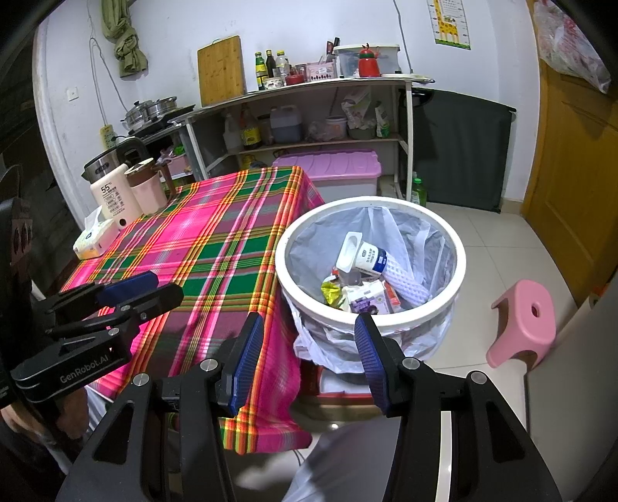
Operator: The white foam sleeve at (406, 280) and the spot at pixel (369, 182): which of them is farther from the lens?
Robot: the spot at pixel (369, 182)
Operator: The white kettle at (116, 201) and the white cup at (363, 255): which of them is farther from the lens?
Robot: the white kettle
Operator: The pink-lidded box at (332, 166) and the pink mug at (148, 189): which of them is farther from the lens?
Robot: the pink-lidded box
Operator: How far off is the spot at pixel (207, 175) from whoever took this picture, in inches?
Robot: About 43.3 in from the camera.
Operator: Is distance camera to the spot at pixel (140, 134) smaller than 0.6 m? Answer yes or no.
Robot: No.
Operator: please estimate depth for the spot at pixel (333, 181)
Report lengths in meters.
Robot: Roughly 0.957 m.
